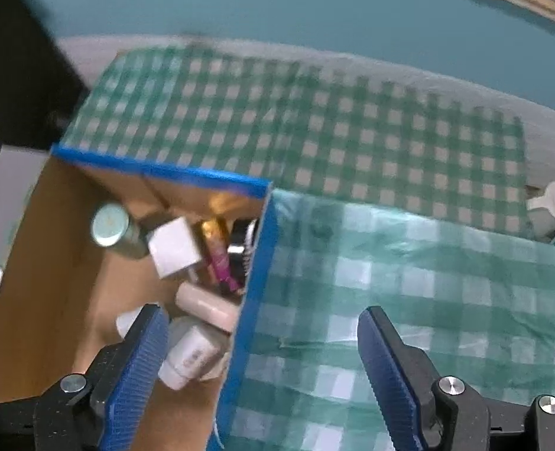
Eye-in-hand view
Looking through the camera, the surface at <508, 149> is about 729 millimeters away.
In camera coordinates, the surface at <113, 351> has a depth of 89 millimeters.
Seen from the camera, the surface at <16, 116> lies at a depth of 873 millimeters.
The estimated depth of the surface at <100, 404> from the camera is 69 millimeters.
